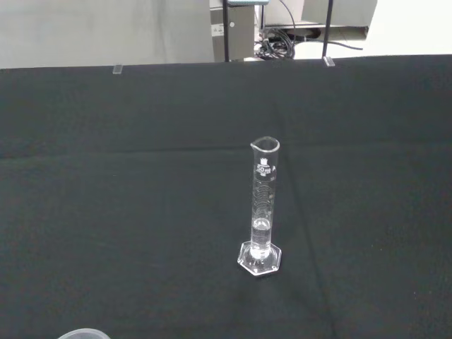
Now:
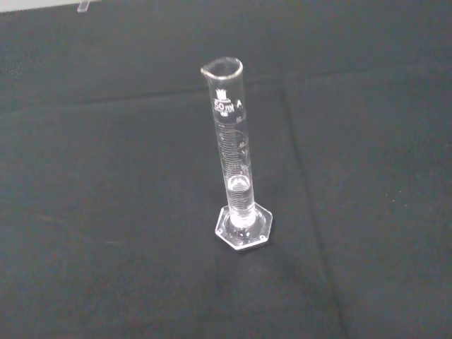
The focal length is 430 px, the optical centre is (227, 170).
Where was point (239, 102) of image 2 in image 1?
[274, 167]
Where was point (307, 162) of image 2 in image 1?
[307, 212]
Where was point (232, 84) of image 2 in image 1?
[271, 155]
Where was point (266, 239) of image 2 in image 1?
[277, 269]
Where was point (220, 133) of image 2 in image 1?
[257, 187]
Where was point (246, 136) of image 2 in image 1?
[273, 191]
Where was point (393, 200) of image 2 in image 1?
[372, 246]
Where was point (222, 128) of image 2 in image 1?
[259, 183]
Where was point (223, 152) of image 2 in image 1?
[256, 200]
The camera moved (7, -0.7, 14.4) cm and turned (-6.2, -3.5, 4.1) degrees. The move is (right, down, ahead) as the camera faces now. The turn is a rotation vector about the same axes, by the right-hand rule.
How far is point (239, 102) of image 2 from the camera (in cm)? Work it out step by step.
In image 1: (274, 167)
Lens distortion: small
With the camera's turn undone = (274, 167) rotated by (6.2, 3.5, -4.1) degrees = (299, 116)
Disparity in x = 299 - 239 = 60 px
Pixels from centre = 299 - 227 = 72 px
Depth = (focal length × move right - pixels from centre × move ahead) / disparity = (430 × 7 - 72 × 14.4) / 60 = (3010 - 1036.8) / 60 = 1973.2 / 60 = 32.9 cm
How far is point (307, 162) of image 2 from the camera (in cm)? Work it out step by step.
In image 1: (307, 212)
Lens distortion: small
With the camera's turn undone = (307, 212) rotated by (6.2, 3.5, -4.1) degrees = (335, 159)
Disparity in x = 335 - 307 = 28 px
Pixels from centre = 335 - 227 = 108 px
Depth = (focal length × move right - pixels from centre × move ahead) / disparity = (430 × 7 - 108 × 14.4) / 28 = (3010 - 1555.2) / 28 = 1454.8 / 28 = 52.0 cm
